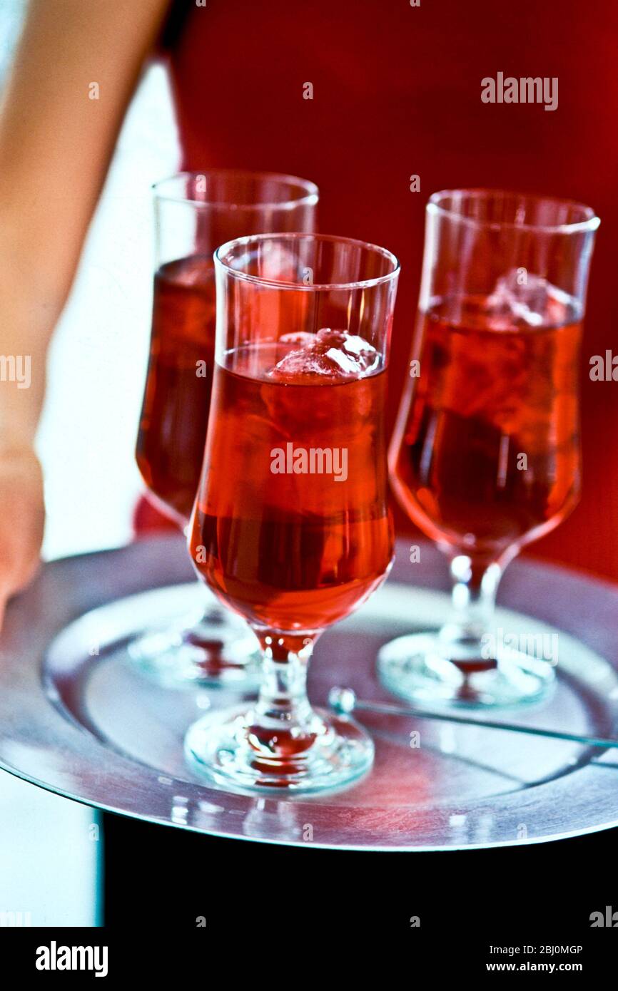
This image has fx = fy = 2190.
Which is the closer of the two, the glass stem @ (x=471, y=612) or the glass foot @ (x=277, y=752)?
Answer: the glass foot
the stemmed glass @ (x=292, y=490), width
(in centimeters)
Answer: 6.2 cm
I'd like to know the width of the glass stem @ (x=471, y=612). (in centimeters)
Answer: 1.6 cm
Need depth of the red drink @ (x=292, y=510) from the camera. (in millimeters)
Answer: 731 mm
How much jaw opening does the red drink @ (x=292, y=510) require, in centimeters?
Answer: 6.1 cm
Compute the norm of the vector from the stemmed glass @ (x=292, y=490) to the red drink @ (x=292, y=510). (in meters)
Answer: 0.007 m
